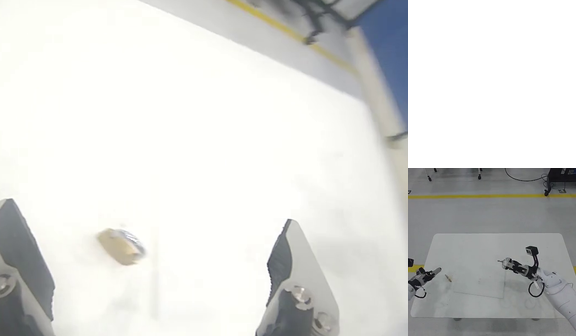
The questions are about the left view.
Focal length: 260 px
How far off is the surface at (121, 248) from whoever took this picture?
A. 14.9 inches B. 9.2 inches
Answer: B
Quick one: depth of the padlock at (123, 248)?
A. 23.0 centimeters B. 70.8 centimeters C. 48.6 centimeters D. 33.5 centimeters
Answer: A
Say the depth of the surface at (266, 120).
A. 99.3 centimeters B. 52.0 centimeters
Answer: B
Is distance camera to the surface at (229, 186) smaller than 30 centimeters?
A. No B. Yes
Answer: A
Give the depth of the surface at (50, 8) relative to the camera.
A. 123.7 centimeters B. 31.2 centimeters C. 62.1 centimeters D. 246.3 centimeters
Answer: B
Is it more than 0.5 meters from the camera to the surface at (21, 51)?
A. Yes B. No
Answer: B
